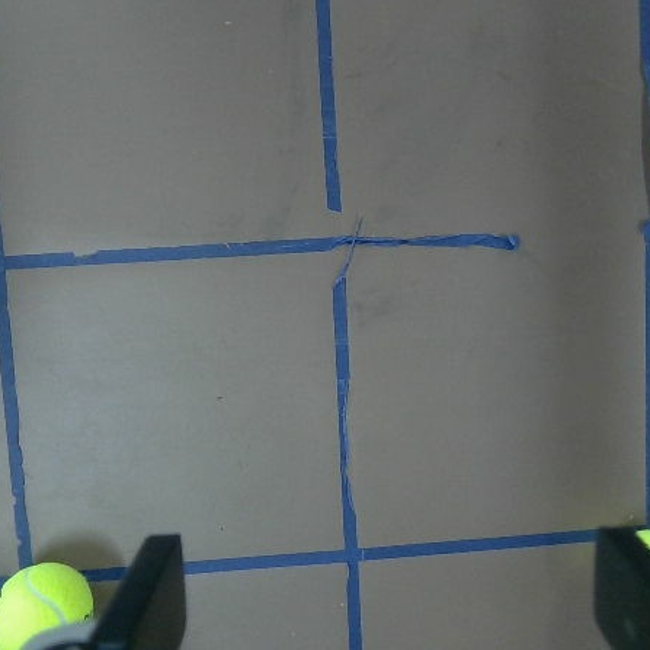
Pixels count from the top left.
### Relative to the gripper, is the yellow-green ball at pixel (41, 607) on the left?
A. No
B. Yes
B.

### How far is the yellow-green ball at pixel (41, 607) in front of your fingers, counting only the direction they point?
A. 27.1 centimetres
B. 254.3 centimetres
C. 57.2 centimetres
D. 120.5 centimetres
A.

